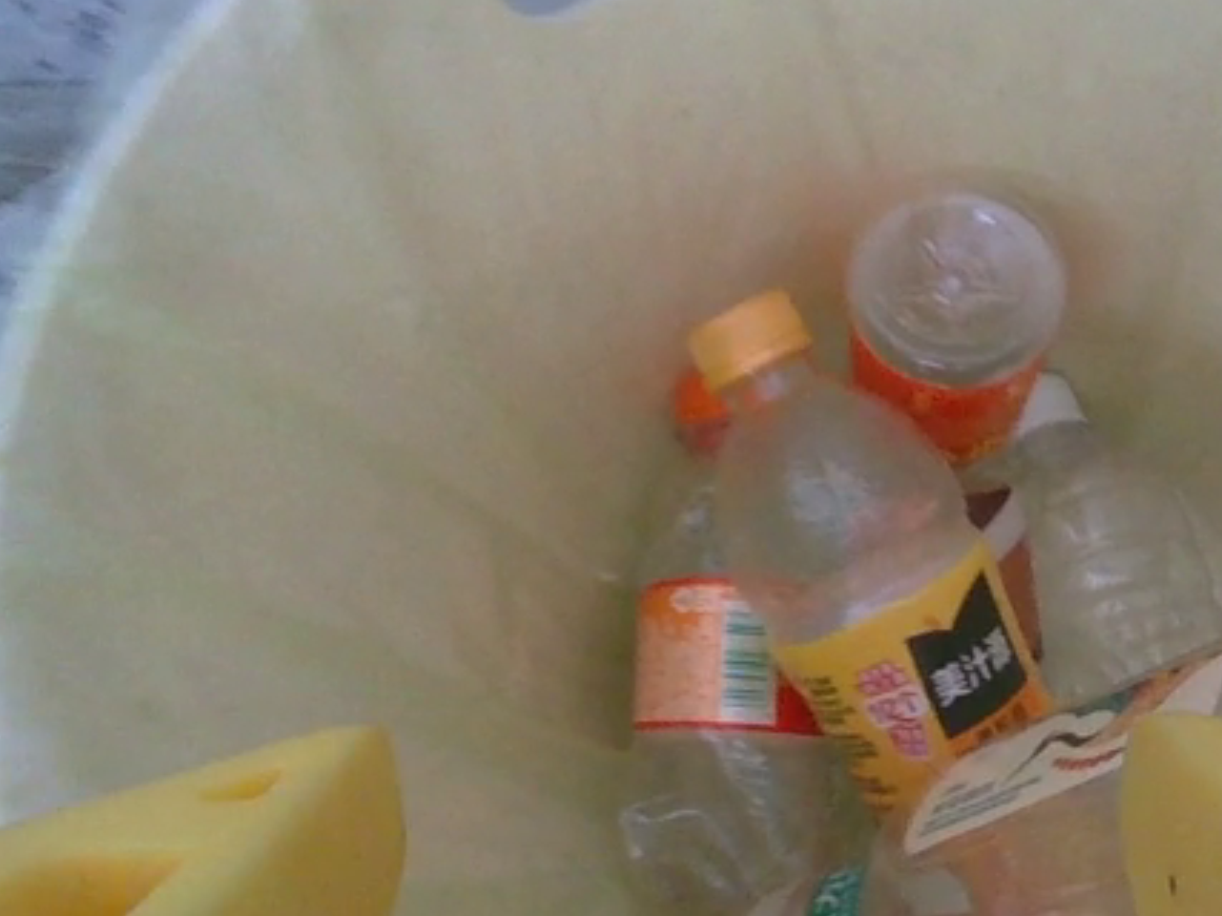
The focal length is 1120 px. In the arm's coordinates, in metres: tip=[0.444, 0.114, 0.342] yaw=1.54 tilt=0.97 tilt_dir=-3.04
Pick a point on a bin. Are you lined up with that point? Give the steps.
Bin: pixel (344, 350)
Where the gripper would land, going straight down: (916, 896)
Offset right in the picture ≈ -0.101 m
Offset up in the picture ≈ 0.099 m
Picture right, in the arm's axes = (cos(yaw), sin(yaw)) = (cos(1.54), sin(1.54)) = (0.031, 1.000)
Picture up, in the arm's axes = (-sin(yaw), cos(yaw)) = (-1.000, 0.031)
Move = offset right × picture right + offset up × picture up = -0.101 × (0.031, 1.000) + 0.099 × (-1.000, 0.031) = (-0.102, -0.098) m
Target = tip + move = (0.444, 0.114) + (-0.102, -0.098) = (0.342, 0.016) m
Length of the move = √((-0.102)² + (-0.098)²) = 0.141 m
Lined up (within 0.02 m)? 0.141 ≥ 0.02, so no
